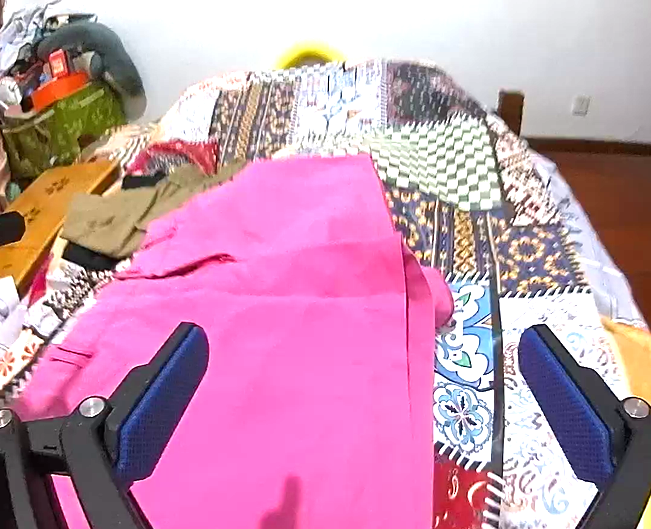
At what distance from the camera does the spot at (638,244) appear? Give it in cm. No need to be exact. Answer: around 104 centimeters
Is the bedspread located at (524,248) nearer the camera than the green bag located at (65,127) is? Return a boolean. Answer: true
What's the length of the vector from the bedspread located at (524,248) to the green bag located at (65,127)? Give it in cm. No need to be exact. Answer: around 169 centimeters
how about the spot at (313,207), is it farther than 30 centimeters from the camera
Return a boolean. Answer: true
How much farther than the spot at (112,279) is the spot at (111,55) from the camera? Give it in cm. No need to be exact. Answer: around 98 centimeters
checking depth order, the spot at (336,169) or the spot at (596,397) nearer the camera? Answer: the spot at (596,397)
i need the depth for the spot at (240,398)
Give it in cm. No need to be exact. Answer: around 22 centimeters
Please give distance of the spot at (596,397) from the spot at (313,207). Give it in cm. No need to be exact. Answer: around 35 centimeters
